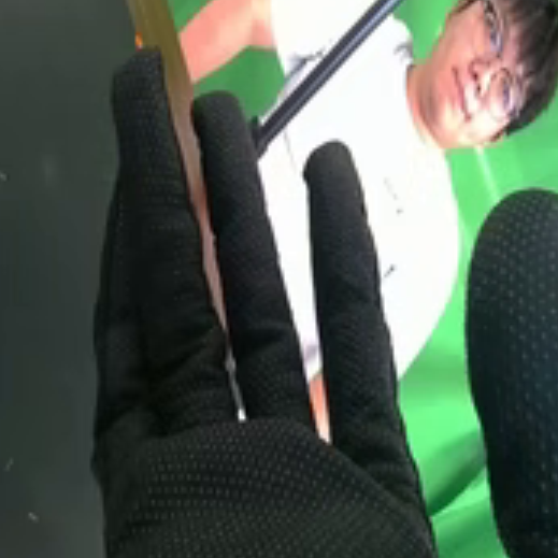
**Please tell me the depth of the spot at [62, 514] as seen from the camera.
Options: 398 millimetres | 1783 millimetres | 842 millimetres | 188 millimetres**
188 millimetres

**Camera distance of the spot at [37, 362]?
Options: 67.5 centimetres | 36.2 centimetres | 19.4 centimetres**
19.4 centimetres

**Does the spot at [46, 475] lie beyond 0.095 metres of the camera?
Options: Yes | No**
Yes

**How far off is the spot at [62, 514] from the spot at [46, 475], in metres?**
0.014 metres

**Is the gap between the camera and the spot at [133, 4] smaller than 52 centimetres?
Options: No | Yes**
Yes

